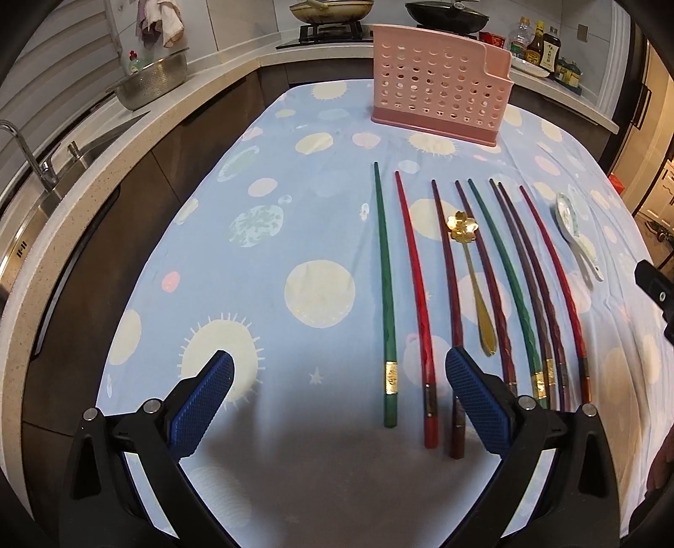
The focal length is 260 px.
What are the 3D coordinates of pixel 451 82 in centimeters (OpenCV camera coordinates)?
(13.9, -23.2, 22.9)

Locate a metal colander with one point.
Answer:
(151, 82)

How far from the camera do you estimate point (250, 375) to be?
0.488ft

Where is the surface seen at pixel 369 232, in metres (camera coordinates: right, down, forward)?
(0.025, -0.032, 0.203)

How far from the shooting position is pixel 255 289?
0.597 ft

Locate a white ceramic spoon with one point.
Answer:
(575, 229)

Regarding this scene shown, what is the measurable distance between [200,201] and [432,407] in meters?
0.280

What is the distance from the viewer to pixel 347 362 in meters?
0.151

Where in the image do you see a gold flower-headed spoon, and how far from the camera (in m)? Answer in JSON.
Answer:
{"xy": [464, 228], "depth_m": 0.194}

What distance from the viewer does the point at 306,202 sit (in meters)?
0.226

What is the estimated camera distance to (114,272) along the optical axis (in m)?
0.310

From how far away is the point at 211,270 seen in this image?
0.194 meters

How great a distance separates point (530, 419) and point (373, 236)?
0.169 metres

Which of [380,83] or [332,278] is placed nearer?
[332,278]

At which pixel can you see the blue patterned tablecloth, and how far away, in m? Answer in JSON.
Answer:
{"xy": [261, 236], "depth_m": 0.208}

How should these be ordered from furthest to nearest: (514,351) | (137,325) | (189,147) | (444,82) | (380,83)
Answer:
(189,147), (380,83), (444,82), (137,325), (514,351)

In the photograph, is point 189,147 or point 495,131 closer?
point 495,131

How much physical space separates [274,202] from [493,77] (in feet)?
0.988

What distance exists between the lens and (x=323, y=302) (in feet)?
0.568

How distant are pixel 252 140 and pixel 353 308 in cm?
27.7

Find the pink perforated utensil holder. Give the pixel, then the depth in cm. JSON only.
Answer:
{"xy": [438, 84], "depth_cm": 23.7}

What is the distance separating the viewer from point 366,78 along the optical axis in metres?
0.615
